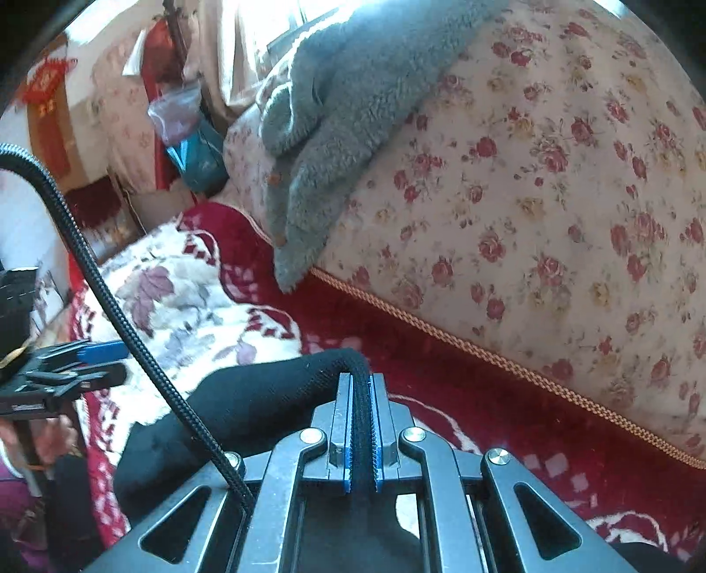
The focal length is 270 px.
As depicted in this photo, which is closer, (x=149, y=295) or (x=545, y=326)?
(x=545, y=326)

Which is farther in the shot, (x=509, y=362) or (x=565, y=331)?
(x=509, y=362)

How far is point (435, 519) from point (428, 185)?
308mm

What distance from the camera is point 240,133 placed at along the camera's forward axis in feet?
1.872

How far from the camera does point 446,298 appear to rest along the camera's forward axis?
0.909 ft

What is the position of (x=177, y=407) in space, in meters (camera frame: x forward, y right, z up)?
(0.050, -0.041, -0.022)

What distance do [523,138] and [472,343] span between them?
22.2 centimetres

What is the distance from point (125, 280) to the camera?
1.353 feet

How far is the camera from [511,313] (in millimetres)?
231

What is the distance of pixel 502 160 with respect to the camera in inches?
8.38

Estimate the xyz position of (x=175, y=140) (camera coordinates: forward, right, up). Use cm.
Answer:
(61.1, -59.3, 56.3)

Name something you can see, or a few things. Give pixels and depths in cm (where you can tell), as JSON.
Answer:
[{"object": "blanket", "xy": [185, 300], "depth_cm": 43.9}, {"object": "pants", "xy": [247, 396]}, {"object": "braided cable", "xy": [110, 304]}]

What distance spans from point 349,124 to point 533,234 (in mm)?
255

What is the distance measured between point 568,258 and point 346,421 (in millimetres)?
236

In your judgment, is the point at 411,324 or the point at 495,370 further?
the point at 411,324

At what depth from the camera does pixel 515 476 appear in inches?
2.08

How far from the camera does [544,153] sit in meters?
0.181

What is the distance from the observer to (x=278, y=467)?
0.062m
